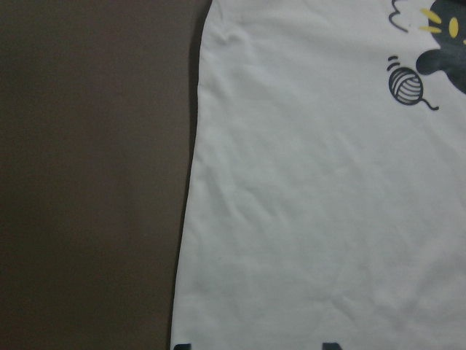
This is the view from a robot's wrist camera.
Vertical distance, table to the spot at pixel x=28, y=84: 0 mm.
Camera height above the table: 192 mm.
